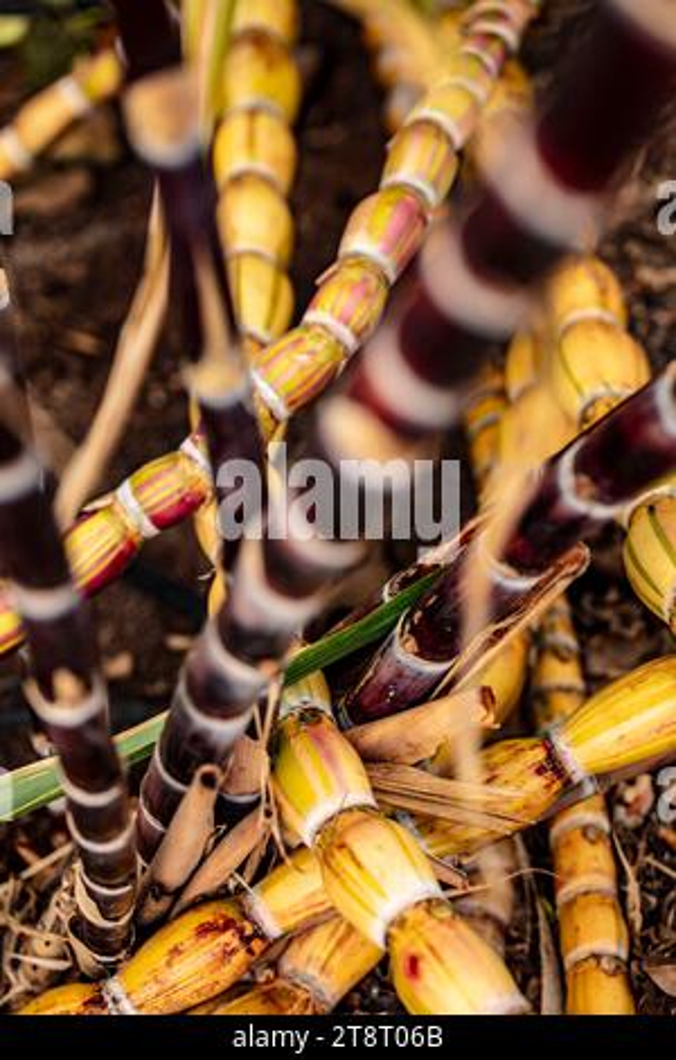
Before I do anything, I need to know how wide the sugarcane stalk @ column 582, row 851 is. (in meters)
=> 0.035 meters, roughly.
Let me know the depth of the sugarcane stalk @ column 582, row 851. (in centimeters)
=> Its depth is about 137.0 centimeters.
